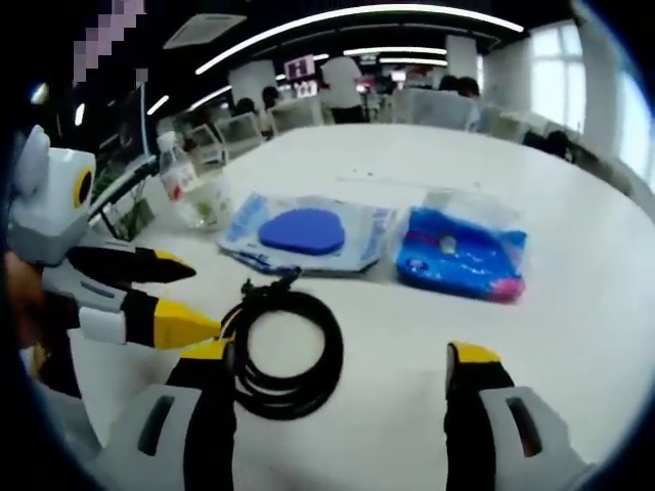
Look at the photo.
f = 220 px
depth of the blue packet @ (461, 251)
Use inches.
The camera is 7 in from the blue packet @ (461, 251).

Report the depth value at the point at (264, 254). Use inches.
Around 9 in.

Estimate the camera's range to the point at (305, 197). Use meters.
Its depth is about 0.30 m.

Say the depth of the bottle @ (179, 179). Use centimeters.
27 cm.

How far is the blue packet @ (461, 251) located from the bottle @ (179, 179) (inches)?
Around 16 in, point to point.

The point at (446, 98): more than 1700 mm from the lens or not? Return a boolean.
false

